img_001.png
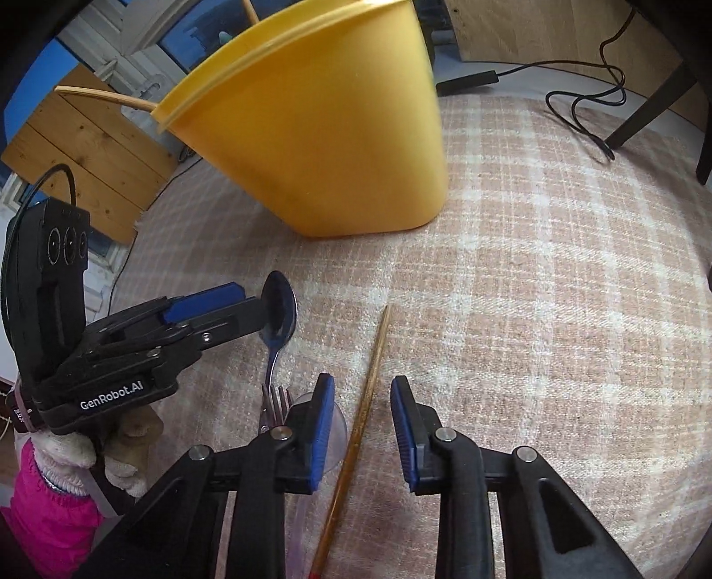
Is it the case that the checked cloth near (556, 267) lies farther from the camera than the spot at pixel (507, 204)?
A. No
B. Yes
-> A.
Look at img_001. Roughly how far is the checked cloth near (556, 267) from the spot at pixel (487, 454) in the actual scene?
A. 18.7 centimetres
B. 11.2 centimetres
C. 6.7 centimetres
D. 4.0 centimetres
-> B.
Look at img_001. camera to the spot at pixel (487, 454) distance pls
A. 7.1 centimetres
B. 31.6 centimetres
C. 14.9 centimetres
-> A.
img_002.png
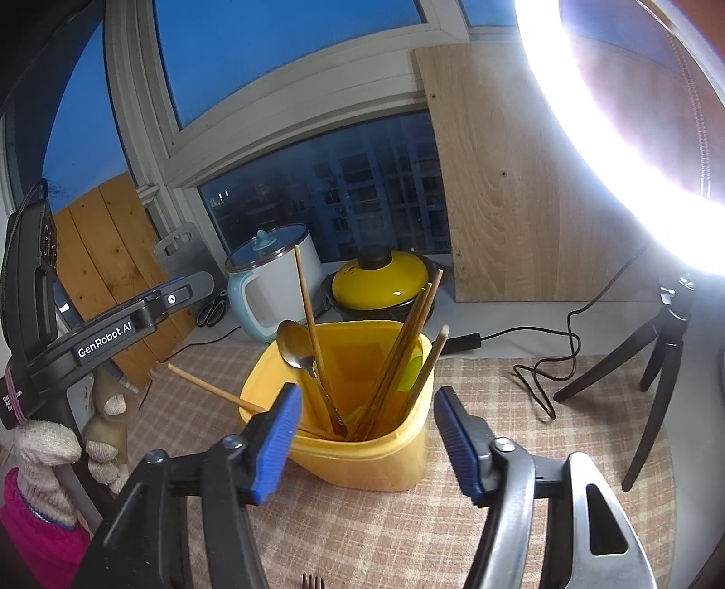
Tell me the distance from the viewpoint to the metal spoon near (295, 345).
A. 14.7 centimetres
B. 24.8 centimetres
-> B.
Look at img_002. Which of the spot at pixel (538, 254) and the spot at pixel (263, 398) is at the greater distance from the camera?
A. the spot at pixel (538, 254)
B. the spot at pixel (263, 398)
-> A.
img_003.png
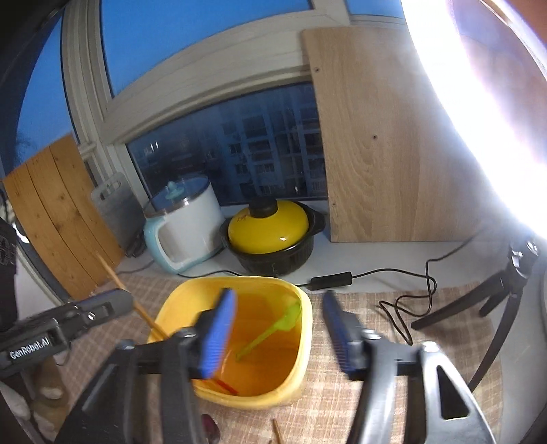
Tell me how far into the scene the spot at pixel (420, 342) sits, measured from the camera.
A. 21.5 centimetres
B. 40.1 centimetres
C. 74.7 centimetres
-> A.
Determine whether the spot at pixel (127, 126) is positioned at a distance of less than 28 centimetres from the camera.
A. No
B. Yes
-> A.
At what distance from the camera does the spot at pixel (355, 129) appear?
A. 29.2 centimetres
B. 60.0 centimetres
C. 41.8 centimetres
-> A.
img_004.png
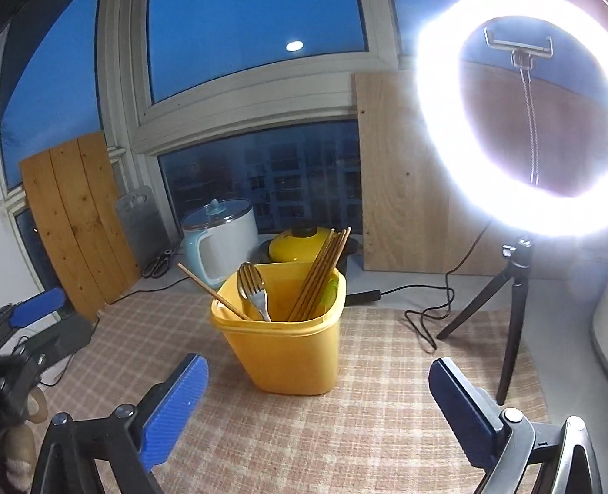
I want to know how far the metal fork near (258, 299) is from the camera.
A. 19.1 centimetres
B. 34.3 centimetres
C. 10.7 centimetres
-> B.
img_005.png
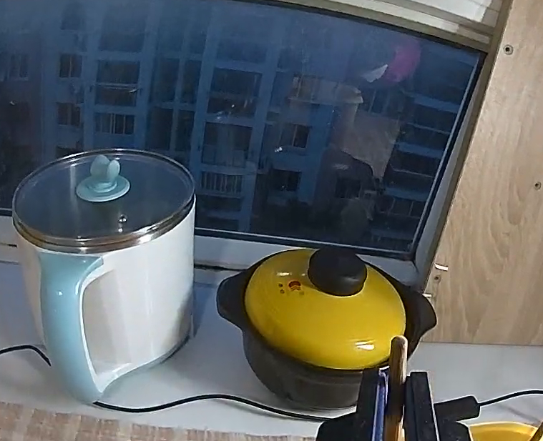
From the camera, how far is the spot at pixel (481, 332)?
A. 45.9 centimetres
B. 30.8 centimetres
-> A.
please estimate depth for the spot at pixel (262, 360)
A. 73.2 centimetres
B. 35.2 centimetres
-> B.
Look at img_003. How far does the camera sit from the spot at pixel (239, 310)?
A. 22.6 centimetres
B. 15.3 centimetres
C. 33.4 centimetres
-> A.
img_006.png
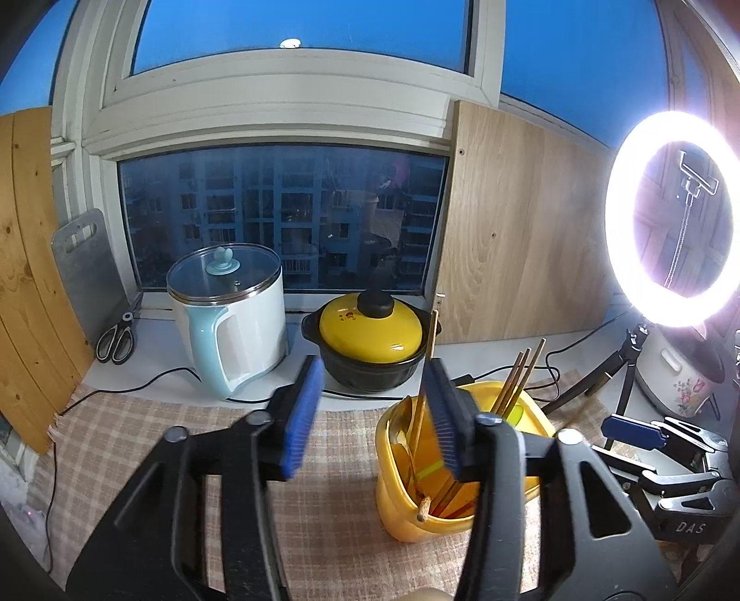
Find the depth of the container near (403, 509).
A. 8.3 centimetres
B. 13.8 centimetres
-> B.
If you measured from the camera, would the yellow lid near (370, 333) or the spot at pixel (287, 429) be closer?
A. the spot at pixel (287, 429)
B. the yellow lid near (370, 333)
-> A.
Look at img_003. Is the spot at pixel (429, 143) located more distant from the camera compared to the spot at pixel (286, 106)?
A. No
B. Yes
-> A.
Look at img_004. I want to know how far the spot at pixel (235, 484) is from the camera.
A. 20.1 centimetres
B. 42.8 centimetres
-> A.
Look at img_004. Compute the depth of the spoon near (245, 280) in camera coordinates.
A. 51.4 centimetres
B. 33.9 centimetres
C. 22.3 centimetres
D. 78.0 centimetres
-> B.
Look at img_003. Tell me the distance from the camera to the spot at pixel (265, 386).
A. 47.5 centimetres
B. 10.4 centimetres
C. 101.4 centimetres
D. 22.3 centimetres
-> D.
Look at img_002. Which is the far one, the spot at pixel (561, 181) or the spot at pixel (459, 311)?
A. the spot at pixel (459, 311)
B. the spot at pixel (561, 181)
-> A.
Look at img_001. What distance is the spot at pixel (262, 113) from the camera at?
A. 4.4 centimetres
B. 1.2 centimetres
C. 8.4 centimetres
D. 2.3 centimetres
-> C.
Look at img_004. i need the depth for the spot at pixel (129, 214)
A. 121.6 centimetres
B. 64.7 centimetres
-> B.
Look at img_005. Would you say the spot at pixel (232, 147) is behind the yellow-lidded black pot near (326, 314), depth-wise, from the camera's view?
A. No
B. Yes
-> B.
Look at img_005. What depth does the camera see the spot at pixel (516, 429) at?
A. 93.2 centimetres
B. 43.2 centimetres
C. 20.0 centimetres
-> C.
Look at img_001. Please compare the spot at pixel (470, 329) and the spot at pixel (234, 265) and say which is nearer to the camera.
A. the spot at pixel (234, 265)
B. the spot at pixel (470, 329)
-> B.
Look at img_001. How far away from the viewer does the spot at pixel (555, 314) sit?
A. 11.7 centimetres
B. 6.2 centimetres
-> A.
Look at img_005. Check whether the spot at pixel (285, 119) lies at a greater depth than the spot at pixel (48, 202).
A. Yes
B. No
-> A.
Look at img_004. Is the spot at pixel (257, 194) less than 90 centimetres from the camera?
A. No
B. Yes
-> B.
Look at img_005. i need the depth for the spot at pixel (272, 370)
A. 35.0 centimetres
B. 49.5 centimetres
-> A.
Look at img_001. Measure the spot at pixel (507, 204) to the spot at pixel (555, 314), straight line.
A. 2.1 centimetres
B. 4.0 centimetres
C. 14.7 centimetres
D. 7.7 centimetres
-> D.
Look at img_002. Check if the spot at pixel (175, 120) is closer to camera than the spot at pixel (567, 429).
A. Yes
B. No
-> B.
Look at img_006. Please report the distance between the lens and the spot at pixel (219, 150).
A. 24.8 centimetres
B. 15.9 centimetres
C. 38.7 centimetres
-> C.
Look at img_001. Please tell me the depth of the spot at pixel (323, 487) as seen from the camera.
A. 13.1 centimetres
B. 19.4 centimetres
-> A.
